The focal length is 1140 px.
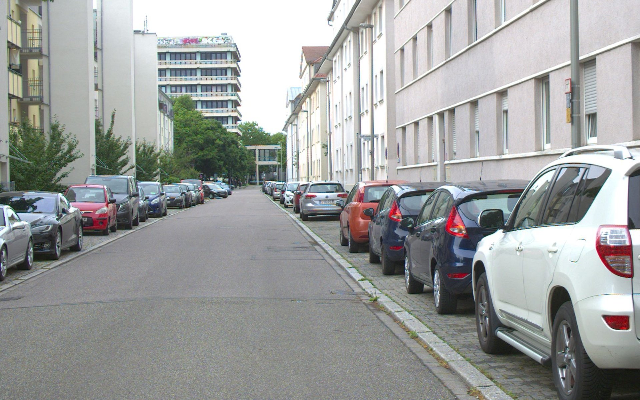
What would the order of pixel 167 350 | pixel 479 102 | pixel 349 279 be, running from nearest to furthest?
pixel 167 350 → pixel 349 279 → pixel 479 102

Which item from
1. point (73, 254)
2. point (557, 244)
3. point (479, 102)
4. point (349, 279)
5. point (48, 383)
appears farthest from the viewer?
point (479, 102)

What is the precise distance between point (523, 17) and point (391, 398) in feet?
60.5

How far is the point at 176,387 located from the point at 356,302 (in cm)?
653

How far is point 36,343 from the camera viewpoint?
37.0ft

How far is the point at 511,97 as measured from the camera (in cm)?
2726

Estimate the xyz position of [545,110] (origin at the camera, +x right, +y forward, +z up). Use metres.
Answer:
(4.69, 23.57, 1.76)

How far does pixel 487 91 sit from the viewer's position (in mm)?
29625

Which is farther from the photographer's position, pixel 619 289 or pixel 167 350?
pixel 167 350

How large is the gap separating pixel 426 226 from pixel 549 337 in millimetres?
6954

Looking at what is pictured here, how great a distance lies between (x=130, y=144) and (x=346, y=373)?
67475 mm

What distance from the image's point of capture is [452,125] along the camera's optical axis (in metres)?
36.0

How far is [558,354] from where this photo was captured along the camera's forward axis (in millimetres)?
7972

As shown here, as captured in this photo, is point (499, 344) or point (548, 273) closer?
point (548, 273)

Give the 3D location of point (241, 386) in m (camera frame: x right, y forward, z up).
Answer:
(-0.57, 8.52, -1.41)

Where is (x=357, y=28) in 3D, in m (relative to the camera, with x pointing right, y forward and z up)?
(2.27, 64.62, 9.42)

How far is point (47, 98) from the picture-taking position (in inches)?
2562

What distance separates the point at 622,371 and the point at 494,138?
74.0 feet

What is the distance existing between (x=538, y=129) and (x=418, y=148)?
18.7 m

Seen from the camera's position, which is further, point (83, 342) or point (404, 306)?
point (404, 306)

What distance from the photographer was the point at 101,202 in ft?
114

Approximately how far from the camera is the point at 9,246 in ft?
63.2

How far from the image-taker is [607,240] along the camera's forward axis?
22.3 ft
